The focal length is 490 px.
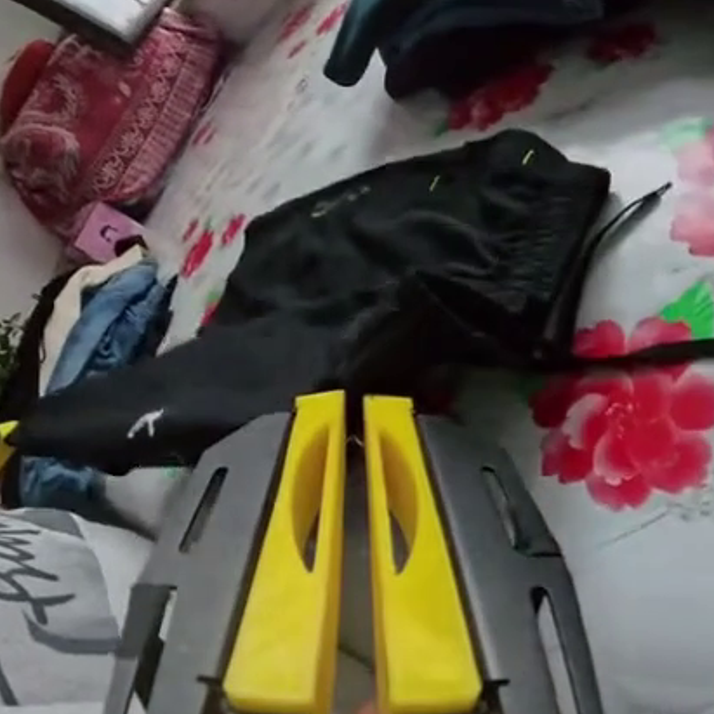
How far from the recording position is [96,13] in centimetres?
143.6

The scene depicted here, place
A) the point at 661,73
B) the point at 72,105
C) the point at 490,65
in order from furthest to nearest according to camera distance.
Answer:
1. the point at 72,105
2. the point at 490,65
3. the point at 661,73

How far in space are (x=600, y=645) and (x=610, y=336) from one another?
18.4 cm

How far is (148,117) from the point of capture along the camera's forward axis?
1.541 meters

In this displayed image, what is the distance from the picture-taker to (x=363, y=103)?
0.698 m

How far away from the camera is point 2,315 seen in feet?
5.068

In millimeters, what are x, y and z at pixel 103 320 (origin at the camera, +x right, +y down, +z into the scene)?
(-552, -90, 986)

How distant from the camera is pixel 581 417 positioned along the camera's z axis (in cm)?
28.2

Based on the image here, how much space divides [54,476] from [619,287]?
98.6 cm

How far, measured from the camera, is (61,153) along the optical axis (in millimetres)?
1404

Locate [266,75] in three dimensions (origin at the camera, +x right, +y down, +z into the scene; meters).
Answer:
(-0.243, -0.795, 1.253)

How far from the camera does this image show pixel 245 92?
4.363ft

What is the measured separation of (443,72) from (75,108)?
58.67 inches

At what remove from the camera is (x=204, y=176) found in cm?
122.8

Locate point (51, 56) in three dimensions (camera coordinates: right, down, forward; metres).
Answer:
(-1.083, -1.129, 1.403)

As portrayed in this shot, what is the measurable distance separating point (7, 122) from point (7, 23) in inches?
24.25

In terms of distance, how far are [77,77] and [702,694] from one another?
2060mm

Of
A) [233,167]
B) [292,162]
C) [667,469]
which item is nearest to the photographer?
[667,469]

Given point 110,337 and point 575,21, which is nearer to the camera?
point 575,21

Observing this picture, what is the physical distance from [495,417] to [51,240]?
6.358 feet

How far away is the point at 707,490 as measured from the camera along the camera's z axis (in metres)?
0.210
